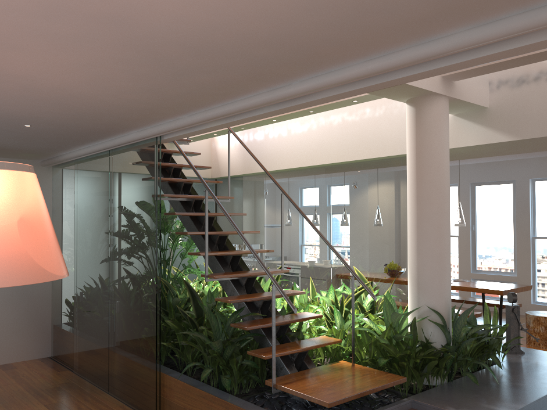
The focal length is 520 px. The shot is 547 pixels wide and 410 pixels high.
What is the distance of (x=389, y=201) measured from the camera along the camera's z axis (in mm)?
5411

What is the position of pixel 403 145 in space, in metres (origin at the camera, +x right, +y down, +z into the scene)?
(1.29, -0.59, 5.12)

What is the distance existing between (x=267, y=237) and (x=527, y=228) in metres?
4.82

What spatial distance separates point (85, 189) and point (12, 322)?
1.92 m

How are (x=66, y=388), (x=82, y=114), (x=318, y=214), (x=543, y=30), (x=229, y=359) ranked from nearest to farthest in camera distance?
(x=543, y=30) → (x=82, y=114) → (x=229, y=359) → (x=66, y=388) → (x=318, y=214)

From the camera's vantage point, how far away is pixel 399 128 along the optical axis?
5167 millimetres

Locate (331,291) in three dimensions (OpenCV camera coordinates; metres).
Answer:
(0.58, 0.87, 5.13)

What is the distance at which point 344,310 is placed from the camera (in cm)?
455

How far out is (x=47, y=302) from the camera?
20.1ft

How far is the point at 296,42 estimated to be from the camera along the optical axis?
7.14 ft

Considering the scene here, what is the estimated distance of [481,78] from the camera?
173 inches

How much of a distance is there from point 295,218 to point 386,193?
143cm

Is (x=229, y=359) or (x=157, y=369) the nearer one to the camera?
(x=229, y=359)

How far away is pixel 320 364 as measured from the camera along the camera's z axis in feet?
14.8

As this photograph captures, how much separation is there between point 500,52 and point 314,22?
77 cm

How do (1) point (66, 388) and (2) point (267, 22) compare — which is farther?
(1) point (66, 388)

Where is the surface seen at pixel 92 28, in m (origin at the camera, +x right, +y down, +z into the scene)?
(-0.70, -0.69, 2.01)

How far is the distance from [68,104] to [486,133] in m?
3.37

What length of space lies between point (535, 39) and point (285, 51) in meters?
1.00

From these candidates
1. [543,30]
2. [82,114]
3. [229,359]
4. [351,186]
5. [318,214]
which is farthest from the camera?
[318,214]

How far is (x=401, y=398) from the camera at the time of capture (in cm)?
368

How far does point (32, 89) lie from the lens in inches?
115

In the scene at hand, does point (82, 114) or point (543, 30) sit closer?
point (543, 30)
